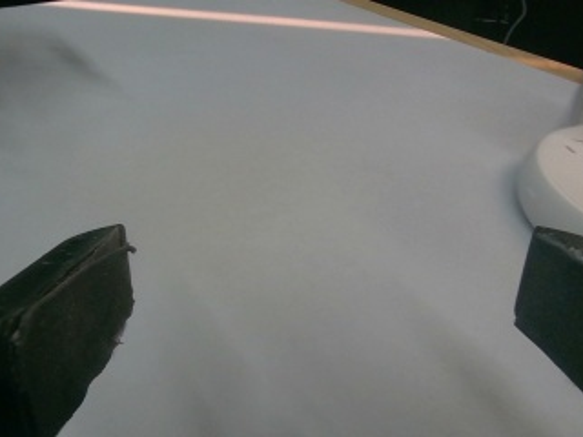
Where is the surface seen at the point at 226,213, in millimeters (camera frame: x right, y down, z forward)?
(-35, -3, 214)

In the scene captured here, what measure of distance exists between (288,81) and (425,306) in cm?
23.6

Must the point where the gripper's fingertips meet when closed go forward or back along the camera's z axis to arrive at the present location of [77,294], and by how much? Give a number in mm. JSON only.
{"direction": "back", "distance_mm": 45}

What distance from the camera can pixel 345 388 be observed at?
0.485 ft

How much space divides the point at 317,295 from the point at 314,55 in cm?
28.2

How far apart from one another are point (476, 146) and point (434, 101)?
0.067 meters

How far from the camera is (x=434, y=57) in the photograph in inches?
15.43

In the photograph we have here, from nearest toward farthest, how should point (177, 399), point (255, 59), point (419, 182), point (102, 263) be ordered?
point (102, 263) < point (177, 399) < point (419, 182) < point (255, 59)

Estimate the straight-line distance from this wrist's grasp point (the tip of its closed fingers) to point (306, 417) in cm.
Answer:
6.9

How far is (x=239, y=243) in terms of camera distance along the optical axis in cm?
19.9

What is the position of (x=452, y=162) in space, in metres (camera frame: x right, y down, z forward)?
(0.105, -0.036, 0.260)

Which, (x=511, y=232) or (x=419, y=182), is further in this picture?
(x=419, y=182)

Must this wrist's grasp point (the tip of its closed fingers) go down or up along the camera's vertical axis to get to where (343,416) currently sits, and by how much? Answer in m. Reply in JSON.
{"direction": "down", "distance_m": 0.064}

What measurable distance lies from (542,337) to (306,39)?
0.397 metres

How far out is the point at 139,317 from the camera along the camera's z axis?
165mm

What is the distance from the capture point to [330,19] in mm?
468

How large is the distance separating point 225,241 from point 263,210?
30 mm

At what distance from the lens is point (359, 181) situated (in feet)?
0.792

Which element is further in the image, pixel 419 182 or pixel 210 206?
pixel 419 182

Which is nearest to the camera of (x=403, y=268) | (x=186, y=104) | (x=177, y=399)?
(x=177, y=399)

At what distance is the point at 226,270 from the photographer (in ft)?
0.612

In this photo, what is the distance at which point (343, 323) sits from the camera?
16.9 cm

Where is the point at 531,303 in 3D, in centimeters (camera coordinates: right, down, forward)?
(5.0, 1.8, 8.4)

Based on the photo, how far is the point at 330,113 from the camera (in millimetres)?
301

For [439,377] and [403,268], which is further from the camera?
[403,268]

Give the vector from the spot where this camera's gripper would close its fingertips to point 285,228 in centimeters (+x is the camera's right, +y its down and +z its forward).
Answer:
(-0.9, -0.1, 9.6)

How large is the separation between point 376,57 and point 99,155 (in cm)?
27.3
